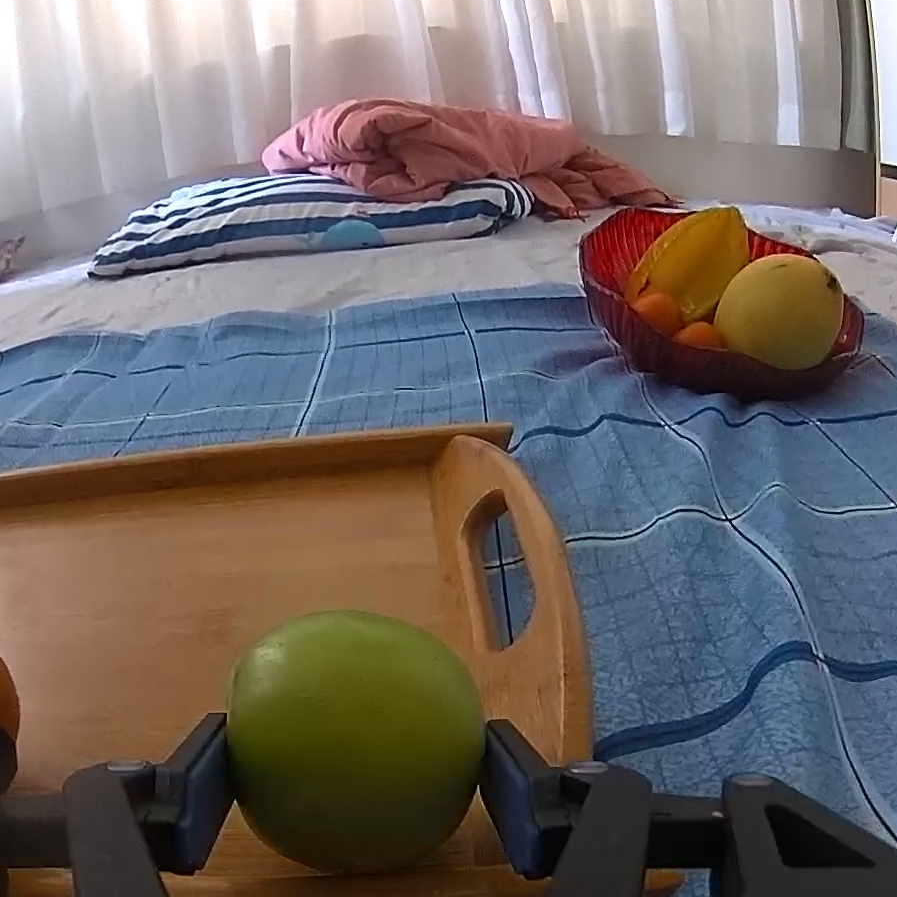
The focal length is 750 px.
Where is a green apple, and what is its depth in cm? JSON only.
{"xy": [355, 754], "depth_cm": 12.1}
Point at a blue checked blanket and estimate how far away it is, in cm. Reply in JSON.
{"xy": [818, 594], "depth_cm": 23.9}
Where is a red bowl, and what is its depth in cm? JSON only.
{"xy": [715, 362], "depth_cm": 41.7}
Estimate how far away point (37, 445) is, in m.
0.456
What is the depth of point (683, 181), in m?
1.441
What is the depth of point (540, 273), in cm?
78.5
